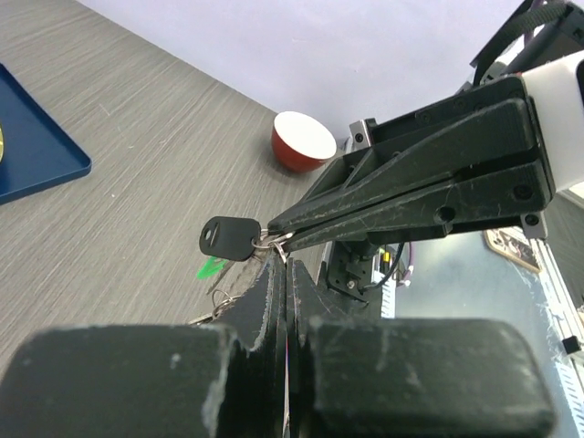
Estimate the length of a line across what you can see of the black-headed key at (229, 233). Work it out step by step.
Actual span ≈ 2.2 cm
Edges: (227, 259), (231, 217)
Apparent span = sqrt((231 - 227)^2 + (259 - 217)^2) = 42 px
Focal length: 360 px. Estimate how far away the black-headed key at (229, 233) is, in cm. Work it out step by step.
Distance = focal length * actual span / apparent span = 360 * 2.2 / 42 = 18.9 cm
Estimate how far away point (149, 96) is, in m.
0.591
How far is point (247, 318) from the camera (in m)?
0.083
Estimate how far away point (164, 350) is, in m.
0.033
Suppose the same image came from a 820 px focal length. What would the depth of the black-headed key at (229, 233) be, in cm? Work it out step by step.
Distance = focal length * actual span / apparent span = 820 * 2.2 / 42 = 43.0 cm
